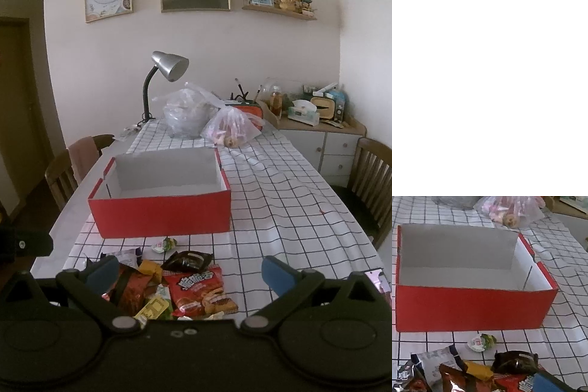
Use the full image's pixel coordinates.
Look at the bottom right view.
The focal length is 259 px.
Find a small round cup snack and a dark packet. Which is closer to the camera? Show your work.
Small round cup snack: at (481, 341), depth ≈ 43.9 cm
Dark packet: at (515, 361), depth ≈ 39.3 cm
Compare the depths: 39.3 < 43.9
Closer: dark packet
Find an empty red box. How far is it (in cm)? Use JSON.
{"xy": [474, 309], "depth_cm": 43.0}
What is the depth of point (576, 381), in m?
0.417
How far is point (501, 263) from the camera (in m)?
0.620
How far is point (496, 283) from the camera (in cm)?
58.8
